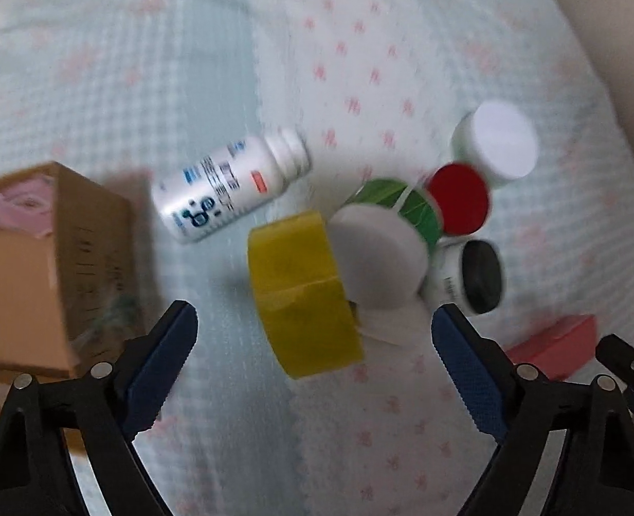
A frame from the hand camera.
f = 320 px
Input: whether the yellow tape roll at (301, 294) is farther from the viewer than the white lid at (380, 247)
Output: nope
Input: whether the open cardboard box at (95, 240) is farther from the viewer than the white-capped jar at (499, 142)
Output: nope
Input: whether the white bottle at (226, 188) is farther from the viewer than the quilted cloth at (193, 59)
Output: nope
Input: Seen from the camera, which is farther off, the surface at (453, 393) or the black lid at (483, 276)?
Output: Looks like the surface at (453, 393).
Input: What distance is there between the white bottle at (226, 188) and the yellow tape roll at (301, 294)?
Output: Estimated: 102 mm.
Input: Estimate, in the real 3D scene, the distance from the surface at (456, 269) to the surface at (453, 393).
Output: Around 110 mm, point to point.
